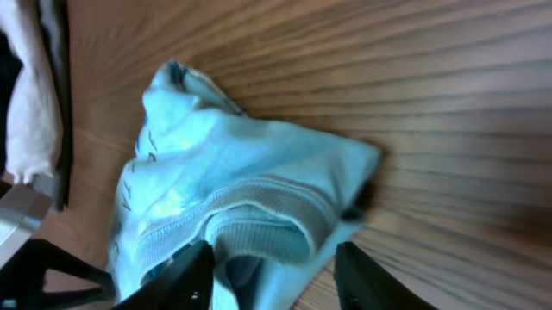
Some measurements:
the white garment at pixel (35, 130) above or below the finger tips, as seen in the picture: above
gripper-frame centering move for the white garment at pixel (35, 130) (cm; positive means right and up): [-32.4, -5.6]
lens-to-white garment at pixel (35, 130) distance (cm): 37.5
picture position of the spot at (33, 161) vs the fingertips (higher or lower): higher
